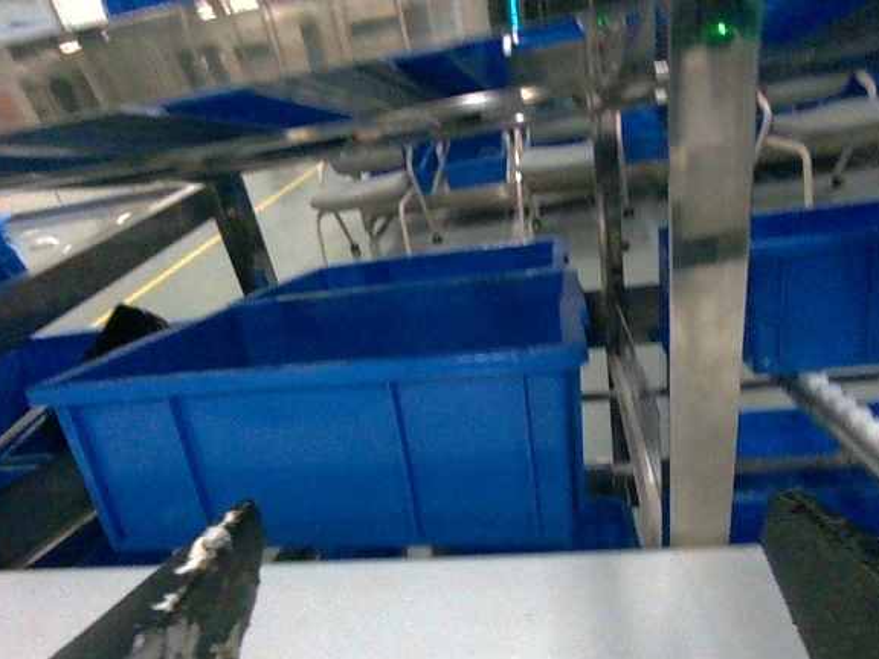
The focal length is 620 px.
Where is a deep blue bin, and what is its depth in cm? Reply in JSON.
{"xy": [400, 415], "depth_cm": 47.0}
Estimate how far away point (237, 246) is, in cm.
112.8
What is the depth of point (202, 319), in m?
0.765
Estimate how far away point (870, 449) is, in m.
0.596
